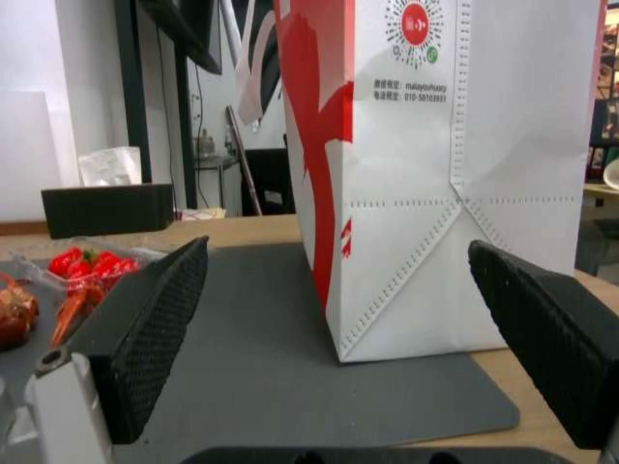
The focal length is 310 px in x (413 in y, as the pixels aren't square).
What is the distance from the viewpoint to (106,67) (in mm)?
858

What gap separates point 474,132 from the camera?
22.4 centimetres

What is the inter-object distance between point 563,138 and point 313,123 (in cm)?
18.9

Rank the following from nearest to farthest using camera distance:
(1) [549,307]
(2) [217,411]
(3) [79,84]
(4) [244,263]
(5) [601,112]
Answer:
(1) [549,307]
(2) [217,411]
(4) [244,263]
(3) [79,84]
(5) [601,112]

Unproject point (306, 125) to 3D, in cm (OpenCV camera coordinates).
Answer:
(-0.2, -7.6, 29.7)

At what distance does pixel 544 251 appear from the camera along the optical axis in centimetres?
23.4

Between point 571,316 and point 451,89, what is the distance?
17.2 centimetres

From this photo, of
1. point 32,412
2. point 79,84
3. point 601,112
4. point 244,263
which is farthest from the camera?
point 601,112

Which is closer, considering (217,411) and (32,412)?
(32,412)

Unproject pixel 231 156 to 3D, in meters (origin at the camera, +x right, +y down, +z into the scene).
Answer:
(-0.581, -0.423, 2.332)

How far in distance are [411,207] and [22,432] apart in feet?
0.710

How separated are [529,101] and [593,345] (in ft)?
0.648

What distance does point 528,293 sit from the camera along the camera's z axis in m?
0.091

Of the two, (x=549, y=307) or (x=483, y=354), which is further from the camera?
(x=483, y=354)

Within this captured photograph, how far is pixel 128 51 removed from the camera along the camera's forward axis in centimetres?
82.8

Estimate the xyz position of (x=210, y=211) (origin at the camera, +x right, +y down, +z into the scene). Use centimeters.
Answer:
(-42.5, -6.9, 134.9)

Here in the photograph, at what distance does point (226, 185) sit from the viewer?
2.072 metres

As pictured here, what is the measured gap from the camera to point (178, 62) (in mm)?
1223

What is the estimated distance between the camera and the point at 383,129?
0.720 ft

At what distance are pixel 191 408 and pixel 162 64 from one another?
3.605 feet

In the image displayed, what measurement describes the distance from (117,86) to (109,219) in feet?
1.368

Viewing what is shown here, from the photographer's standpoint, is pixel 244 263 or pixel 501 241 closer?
pixel 501 241

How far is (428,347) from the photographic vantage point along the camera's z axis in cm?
24.4
